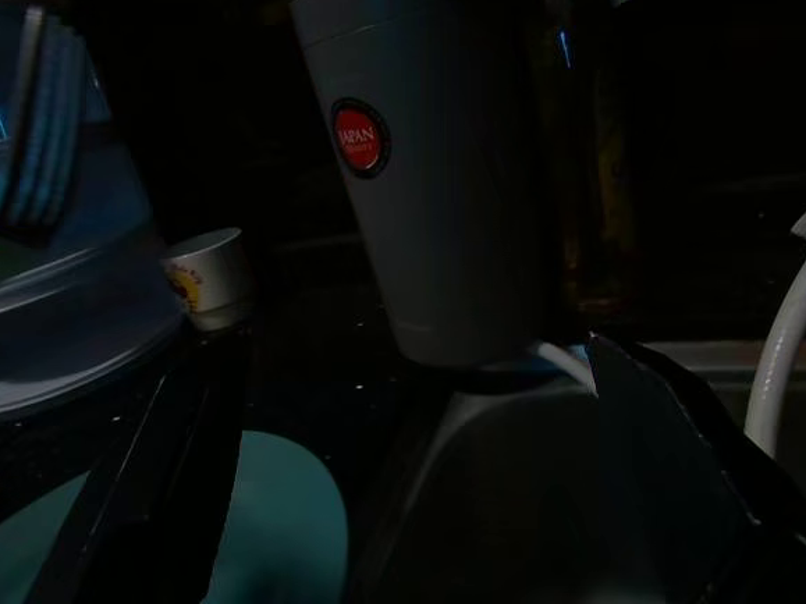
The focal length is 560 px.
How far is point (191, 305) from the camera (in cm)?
53.0
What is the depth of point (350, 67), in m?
0.307
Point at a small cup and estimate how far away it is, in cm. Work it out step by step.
Position in the image: (206, 266)
Edges: (174, 290), (249, 272)
Apparent size = √((249 − 174)² + (290 − 272)²) = 77 px
Physical size ≈ 7.0 cm
Distance = focal length × physical size / apparent size = 560 × 7.0 / 77 = 50.9 cm
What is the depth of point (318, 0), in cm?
30.5
